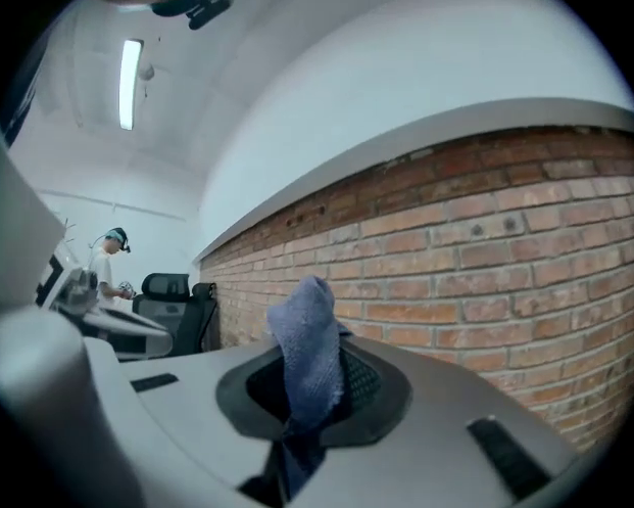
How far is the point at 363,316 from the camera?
1.340ft

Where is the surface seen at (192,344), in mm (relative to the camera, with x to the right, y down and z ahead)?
(-722, 520, 671)

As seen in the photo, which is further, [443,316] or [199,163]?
[199,163]

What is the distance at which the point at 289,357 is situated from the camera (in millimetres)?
69

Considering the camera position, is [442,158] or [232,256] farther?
[232,256]

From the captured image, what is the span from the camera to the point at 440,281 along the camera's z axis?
0.297 m

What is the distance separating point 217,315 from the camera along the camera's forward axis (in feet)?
4.178

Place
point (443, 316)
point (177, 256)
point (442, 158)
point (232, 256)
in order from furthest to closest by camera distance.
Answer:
1. point (177, 256)
2. point (232, 256)
3. point (442, 158)
4. point (443, 316)

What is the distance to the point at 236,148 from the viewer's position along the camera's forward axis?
1.172 metres

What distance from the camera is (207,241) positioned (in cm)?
129.8

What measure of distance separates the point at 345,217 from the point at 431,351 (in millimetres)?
452

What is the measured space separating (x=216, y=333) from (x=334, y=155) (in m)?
1.724

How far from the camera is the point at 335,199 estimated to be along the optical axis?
539mm

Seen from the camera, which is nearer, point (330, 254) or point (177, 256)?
point (330, 254)

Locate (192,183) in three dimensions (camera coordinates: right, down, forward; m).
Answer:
(-2.405, -1.371, 2.379)

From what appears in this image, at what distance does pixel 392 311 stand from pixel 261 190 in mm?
657

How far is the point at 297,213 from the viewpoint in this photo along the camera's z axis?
0.670 meters

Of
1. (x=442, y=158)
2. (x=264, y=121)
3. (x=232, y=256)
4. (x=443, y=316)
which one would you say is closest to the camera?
(x=443, y=316)

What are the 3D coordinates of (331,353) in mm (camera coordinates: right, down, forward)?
(8, 53, 74)

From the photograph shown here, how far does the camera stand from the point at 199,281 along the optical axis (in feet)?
7.206

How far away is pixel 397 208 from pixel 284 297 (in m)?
0.548

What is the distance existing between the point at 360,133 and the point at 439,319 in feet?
1.586

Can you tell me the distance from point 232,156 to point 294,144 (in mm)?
1128
